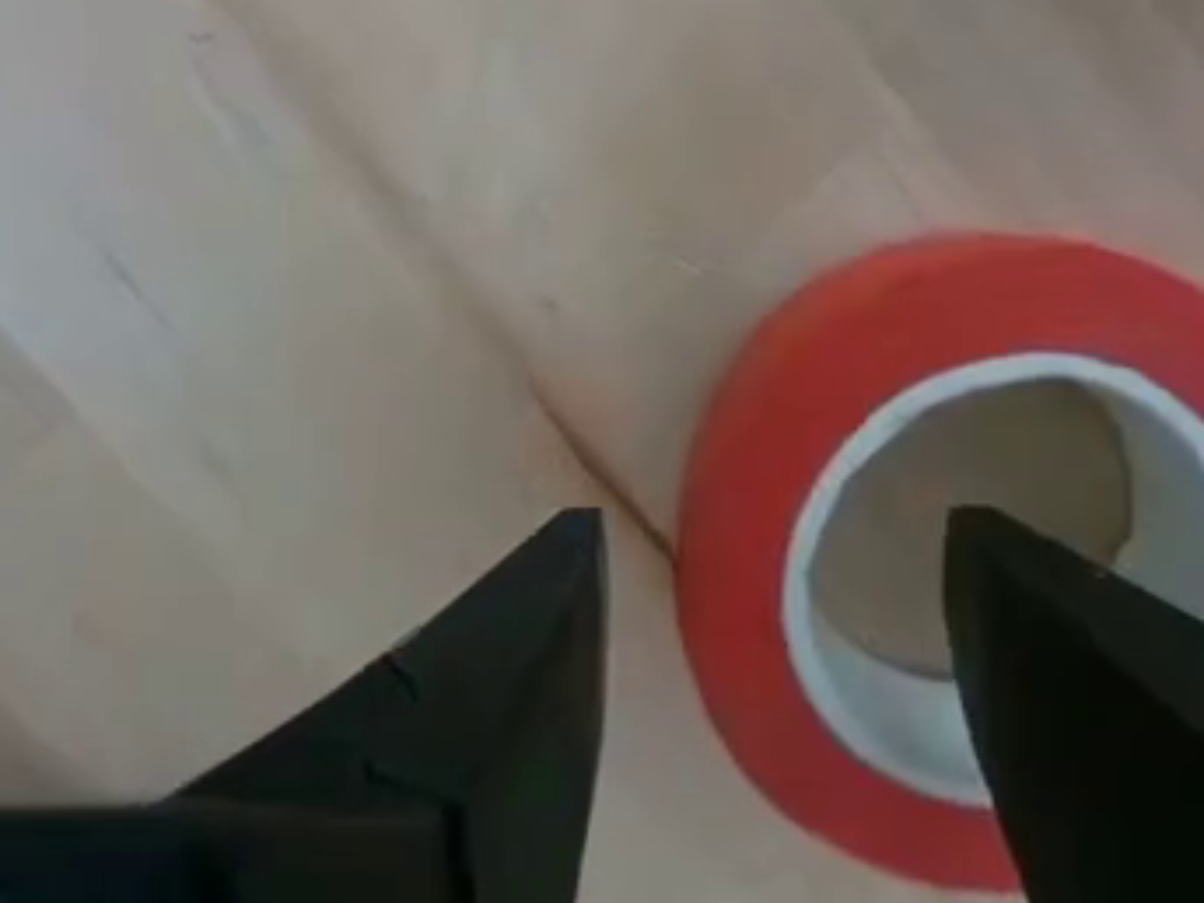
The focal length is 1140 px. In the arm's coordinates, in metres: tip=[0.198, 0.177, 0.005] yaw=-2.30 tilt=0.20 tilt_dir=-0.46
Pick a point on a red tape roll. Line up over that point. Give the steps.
Red tape roll: at (960, 313)
Where the gripper would land: (802, 565)
Offset right in the picture: about 0.015 m
Offset up in the picture: about 0.024 m
Picture right, in the arm's axes = (cos(yaw), sin(yaw)) = (cos(-2.30), sin(-2.30)) = (-0.666, -0.746)
Picture up, in the arm's axes = (-sin(yaw), cos(yaw)) = (0.746, -0.666)
Move = offset right * picture right + offset up * picture up = 0.015 * (-0.666, -0.746) + 0.024 * (0.746, -0.666) = (0.008, -0.027) m
Target = tip + move = (0.198, 0.177) + (0.008, -0.027) = (0.206, 0.150) m
Distance to move = sqrt(0.008^2 + (-0.027)^2) = 0.028 m
Lined up before the move (within 0.02 m)? 0.028 >= 0.02, so no
